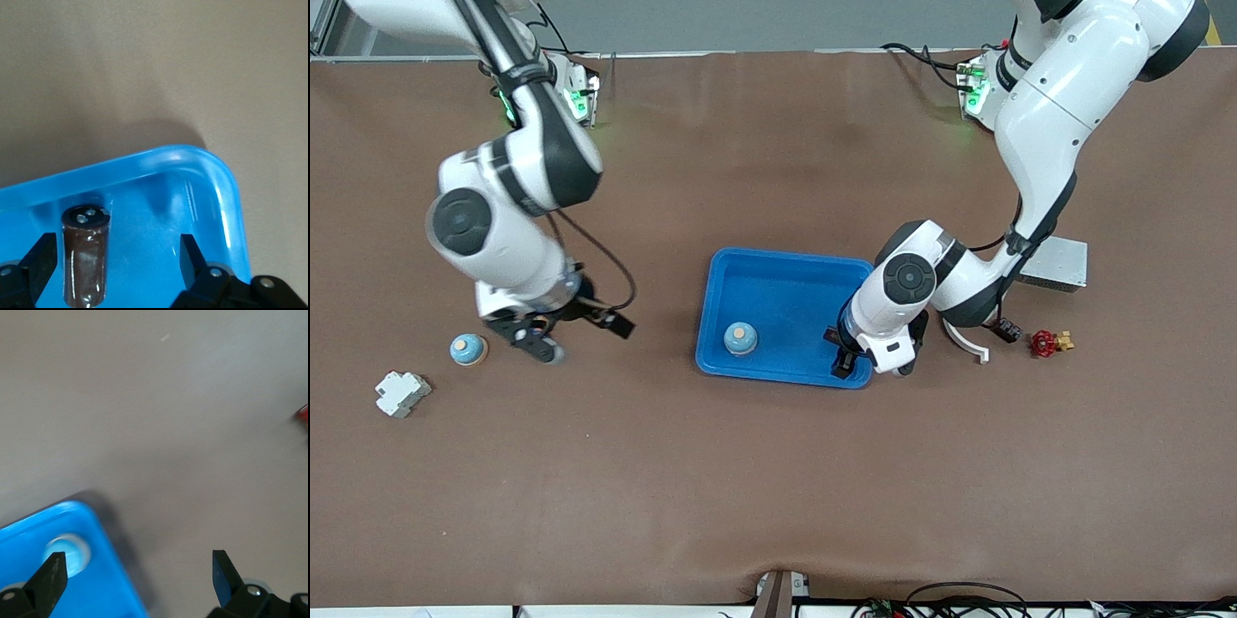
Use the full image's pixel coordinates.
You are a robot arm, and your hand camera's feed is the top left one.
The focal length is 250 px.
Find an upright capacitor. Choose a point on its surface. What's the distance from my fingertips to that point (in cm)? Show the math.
Where the fingertips would meet: at (118, 250), depth ≈ 16.4 cm
Upright capacitor: at (84, 257), depth ≈ 14.8 cm
Forward = object depth - fingertip depth = 14.8 - 16.4 = -1.6 cm
Right of the fingertips ≈ -1.9 cm
Down from the fingertips ≈ -0.2 cm
Distance = √(forward² + right² + down²) = √((-1.6)² + (-1.9)² + (-0.2)²) = 2.5 cm
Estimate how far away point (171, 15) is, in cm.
13.8
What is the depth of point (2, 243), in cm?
17.3
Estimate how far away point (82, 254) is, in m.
0.15
